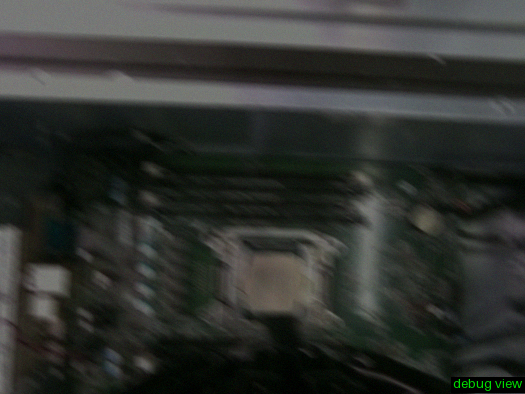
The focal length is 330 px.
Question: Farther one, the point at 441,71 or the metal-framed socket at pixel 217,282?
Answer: metal-framed socket at pixel 217,282

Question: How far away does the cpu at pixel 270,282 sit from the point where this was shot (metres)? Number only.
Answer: 0.234

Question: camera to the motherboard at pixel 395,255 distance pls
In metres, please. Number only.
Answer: 0.245

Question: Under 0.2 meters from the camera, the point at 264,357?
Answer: Yep

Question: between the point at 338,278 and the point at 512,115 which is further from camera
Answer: point at 338,278

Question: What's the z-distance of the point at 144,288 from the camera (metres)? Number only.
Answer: 0.231

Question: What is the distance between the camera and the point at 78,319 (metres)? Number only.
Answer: 0.236

